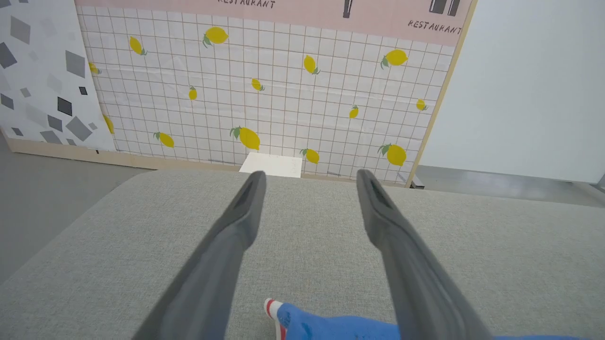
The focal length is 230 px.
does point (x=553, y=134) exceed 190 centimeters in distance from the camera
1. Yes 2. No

2. No

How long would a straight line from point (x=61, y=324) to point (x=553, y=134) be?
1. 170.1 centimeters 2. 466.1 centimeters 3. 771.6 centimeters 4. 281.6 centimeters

1. 170.1 centimeters

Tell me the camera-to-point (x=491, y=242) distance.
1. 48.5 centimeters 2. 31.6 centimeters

2. 31.6 centimeters

